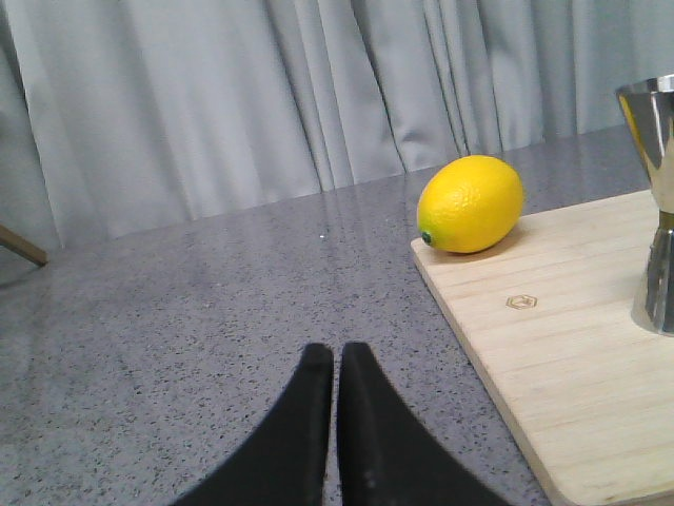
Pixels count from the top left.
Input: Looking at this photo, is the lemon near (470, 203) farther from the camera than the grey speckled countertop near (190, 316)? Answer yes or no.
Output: no
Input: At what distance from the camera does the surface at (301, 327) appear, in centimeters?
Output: The distance from the camera to the surface at (301, 327) is 36.4 centimeters.
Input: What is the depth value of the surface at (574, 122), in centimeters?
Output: The camera is separated from the surface at (574, 122) by 76.2 centimeters.
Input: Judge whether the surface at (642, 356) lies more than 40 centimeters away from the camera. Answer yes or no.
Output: no
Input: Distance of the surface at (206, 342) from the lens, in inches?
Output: From the viewpoint of this photo, the surface at (206, 342) is 14.7 inches away.
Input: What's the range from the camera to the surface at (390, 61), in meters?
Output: The depth of the surface at (390, 61) is 0.708 meters.
